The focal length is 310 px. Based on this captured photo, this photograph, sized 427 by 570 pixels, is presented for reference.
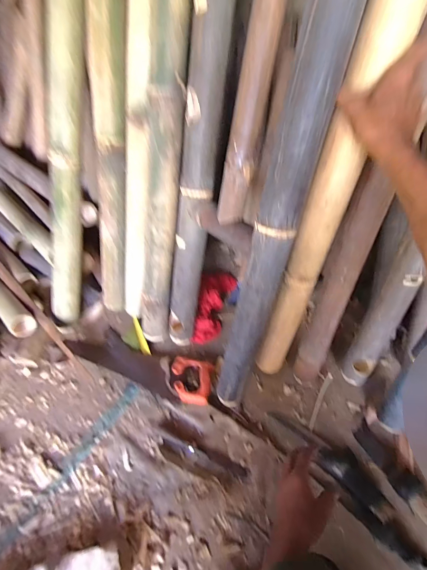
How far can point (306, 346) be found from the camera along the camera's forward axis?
2.395 feet

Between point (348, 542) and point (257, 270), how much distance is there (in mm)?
555

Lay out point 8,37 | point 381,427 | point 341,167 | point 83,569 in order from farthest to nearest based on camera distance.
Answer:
point 8,37
point 381,427
point 83,569
point 341,167

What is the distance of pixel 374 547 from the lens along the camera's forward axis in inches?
22.99

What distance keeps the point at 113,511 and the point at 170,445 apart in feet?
0.546

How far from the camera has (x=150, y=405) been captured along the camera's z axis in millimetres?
780

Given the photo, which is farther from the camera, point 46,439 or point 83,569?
point 46,439

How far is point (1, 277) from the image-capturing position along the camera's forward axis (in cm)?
93.6

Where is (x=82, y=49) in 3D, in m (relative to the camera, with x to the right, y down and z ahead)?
(-0.271, -0.486, 0.639)

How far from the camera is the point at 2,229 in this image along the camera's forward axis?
107.2 centimetres

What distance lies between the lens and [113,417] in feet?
2.536

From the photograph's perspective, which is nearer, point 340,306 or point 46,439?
point 340,306

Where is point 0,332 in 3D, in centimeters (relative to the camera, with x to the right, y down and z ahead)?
(-64.4, 14.4, 93.5)

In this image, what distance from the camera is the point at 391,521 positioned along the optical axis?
1.956ft

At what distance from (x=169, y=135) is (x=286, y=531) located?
28.28 inches

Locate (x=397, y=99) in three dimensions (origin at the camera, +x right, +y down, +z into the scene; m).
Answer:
(0.230, -0.231, 0.386)

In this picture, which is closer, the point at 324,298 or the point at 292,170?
the point at 292,170

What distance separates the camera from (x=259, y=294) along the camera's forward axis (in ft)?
1.831

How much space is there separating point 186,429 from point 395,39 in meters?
0.797

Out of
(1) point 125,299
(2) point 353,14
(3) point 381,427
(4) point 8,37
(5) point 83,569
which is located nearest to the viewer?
(2) point 353,14

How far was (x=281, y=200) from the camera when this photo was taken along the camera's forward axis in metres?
0.468

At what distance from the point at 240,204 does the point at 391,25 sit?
30.8 centimetres

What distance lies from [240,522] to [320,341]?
0.407m
